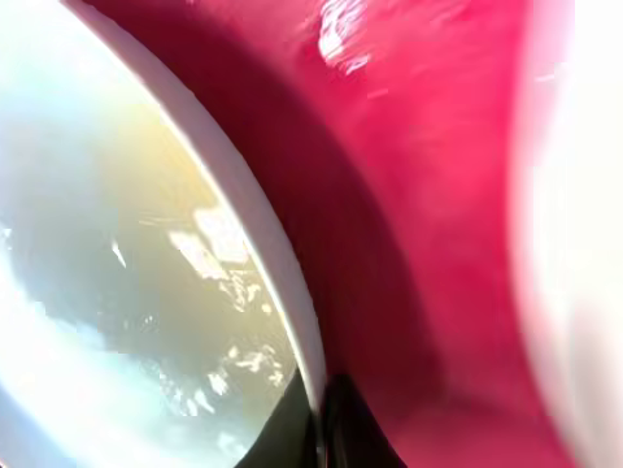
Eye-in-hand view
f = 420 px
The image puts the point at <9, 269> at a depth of 16 cm.
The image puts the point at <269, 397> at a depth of 12 cm.
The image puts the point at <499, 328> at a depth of 8 cm.
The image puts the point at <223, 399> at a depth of 13 cm.
